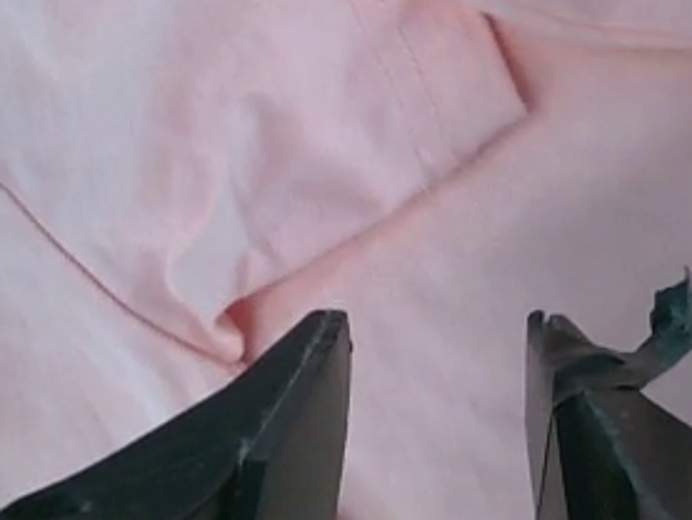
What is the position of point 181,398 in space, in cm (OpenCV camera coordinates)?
(-3.8, 3.2, 23.4)

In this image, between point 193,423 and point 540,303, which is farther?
point 540,303

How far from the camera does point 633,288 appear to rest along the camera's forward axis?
0.618 ft

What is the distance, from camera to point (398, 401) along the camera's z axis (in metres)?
0.212

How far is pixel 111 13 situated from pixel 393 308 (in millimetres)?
100

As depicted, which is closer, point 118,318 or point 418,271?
point 418,271

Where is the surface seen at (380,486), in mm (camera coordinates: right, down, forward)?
(8, 49, 214)

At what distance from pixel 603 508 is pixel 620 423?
1.7 cm

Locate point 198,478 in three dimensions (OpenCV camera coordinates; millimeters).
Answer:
(-12, 19, 86)

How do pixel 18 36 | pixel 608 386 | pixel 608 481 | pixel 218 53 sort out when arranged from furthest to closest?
1. pixel 18 36
2. pixel 218 53
3. pixel 608 386
4. pixel 608 481

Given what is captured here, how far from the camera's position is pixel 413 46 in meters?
0.206

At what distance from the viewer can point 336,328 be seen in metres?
0.139

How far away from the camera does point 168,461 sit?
0.090 meters

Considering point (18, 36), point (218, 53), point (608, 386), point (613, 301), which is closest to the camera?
point (608, 386)

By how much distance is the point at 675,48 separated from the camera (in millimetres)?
183

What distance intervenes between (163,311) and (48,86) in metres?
0.064

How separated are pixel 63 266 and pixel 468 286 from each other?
0.344 feet

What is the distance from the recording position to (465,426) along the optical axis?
20.5 centimetres

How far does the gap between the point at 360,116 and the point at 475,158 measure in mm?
28

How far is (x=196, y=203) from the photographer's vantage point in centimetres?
23.1

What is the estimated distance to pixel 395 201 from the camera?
20.9 centimetres

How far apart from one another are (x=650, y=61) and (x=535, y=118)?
0.084 ft

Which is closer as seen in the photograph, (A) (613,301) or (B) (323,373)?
(B) (323,373)
